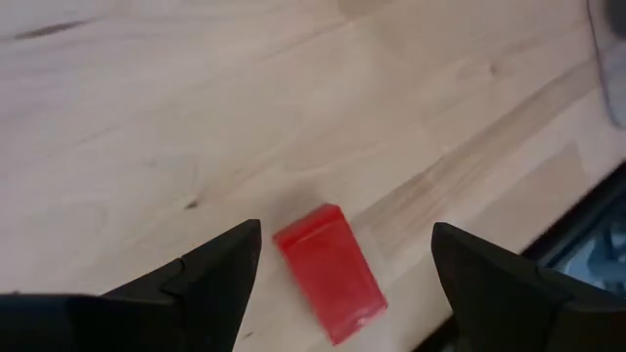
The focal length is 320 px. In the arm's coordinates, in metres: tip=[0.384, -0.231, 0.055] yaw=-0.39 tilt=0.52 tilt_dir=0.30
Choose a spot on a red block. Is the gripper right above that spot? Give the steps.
Red block: pixel (330, 271)
Going straight down, the gripper lands at: (291, 213)
Gap right in the image ~ 0.013 m
Gap up in the image ~ -0.027 m
Image right, in the arm's axes = (cos(yaw), sin(yaw)) = (cos(-0.39), sin(-0.39)) = (0.925, -0.380)
Image up, in the arm's axes = (-sin(yaw), cos(yaw)) = (0.380, 0.925)
Move = gap right * image right + gap up * image up = 0.013 * (0.925, -0.380) + (-0.027) * (0.380, 0.925) = (0.002, -0.030) m
New position = tip + move = (0.384, -0.231) + (0.002, -0.030) = (0.386, -0.261) m
Distance to move = sqrt(0.002**2 + (-0.030)**2) = 0.030 m
Lined up (within 0.02 m)? 0.030 >= 0.02, so no
